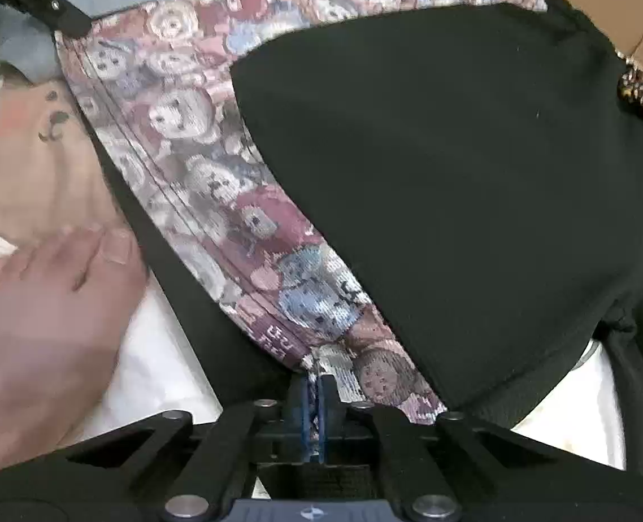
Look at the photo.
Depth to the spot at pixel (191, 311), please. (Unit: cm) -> 18.9
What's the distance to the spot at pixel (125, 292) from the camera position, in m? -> 0.192
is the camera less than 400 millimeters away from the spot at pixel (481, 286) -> yes
